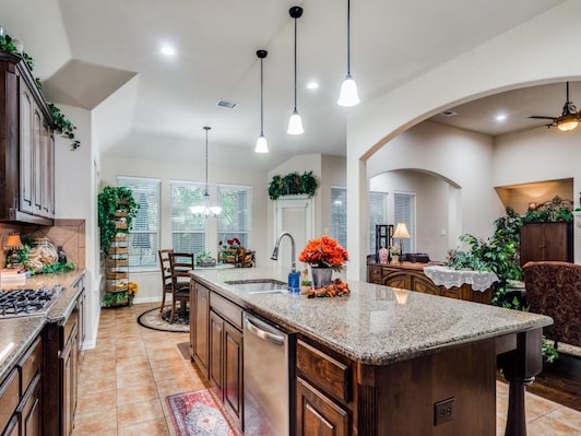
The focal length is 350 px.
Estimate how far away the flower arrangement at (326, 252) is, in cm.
213.1
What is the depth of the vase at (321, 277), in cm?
218.8
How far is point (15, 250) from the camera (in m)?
3.160
